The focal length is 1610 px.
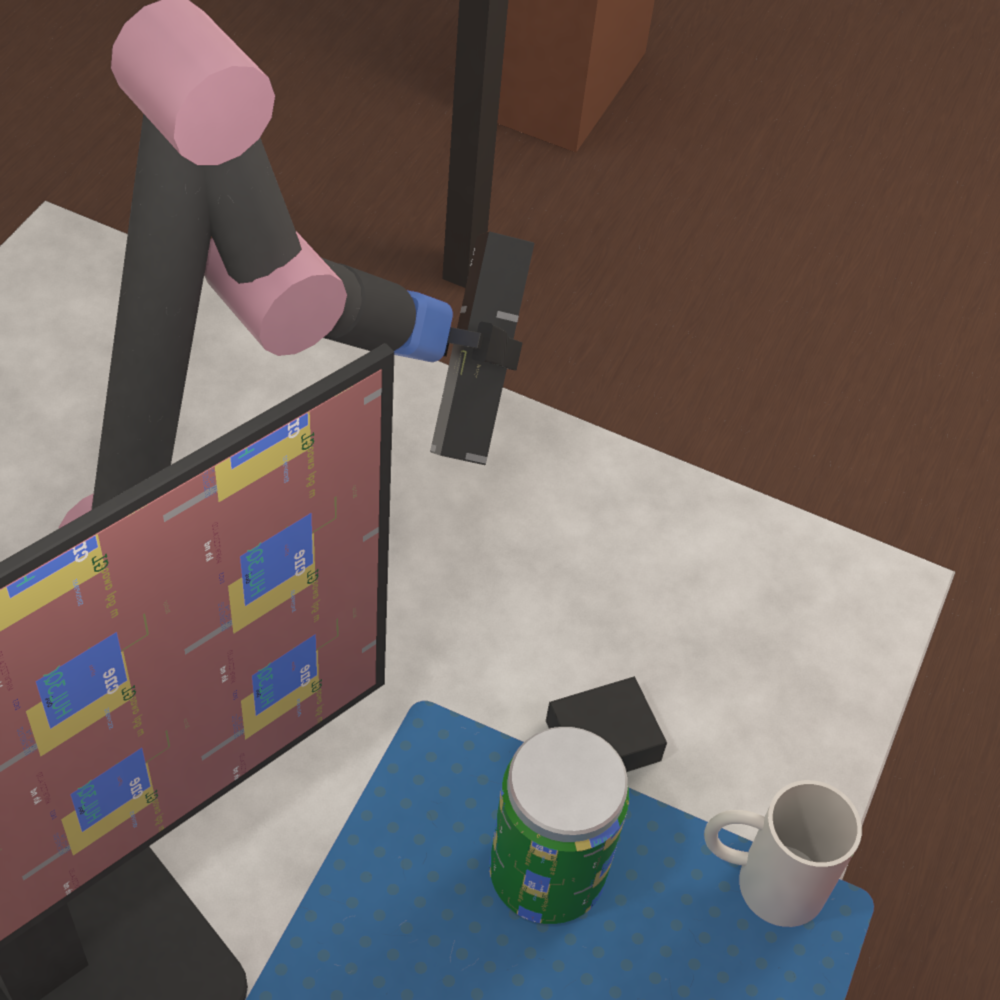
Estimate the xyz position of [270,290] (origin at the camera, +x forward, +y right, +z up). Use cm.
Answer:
(101.6, -14.5, 13.2)

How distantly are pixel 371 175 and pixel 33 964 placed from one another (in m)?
2.041

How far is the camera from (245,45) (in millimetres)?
3094

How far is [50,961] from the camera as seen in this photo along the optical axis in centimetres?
107.9

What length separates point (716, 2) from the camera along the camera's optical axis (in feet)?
10.778

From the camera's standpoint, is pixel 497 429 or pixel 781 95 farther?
pixel 781 95

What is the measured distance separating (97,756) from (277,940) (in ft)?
0.982

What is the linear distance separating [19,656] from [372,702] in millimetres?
504

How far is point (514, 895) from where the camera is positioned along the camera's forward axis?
3.788ft

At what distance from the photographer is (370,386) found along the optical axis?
0.859 meters

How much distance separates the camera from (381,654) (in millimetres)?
1093

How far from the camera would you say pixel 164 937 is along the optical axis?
44.91 inches

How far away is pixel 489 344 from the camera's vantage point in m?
1.217

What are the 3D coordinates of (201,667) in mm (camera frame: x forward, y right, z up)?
(935, -173, -97)

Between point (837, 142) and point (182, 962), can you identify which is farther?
point (837, 142)

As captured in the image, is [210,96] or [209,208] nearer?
[210,96]

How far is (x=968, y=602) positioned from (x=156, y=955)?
1.612 m
